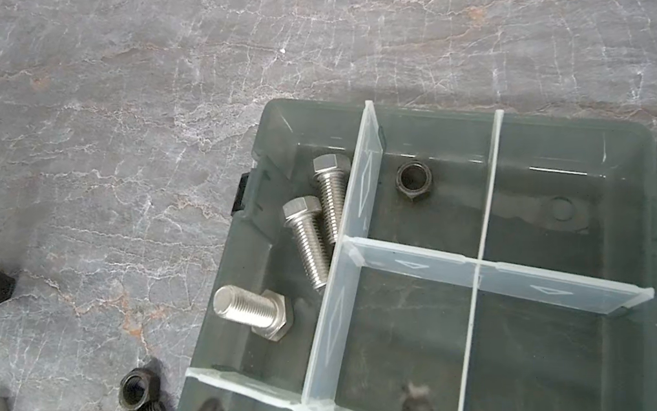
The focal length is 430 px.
Question: Which object has the greater depth, point (573,67) or point (550,392)?
Answer: point (573,67)

Question: camera to point (256,340) longer than camera to point (640,147)?
Answer: yep

Question: Please compute the straight-line distance between point (326,263) and point (256,340). In meters, please.
Answer: 0.060 meters

Question: Give me the range from the camera to point (170,397). In meters, please.
Answer: 0.268 meters

Question: Looking at this photo, what's the depth of point (326,263) in meters?
Answer: 0.256 meters

Question: Give me the range from the camera to point (490,401). In meters, please.
Answer: 0.225 meters

Question: Now find how far point (170,397) is from point (640,147). In meters, please.
Answer: 0.281 meters

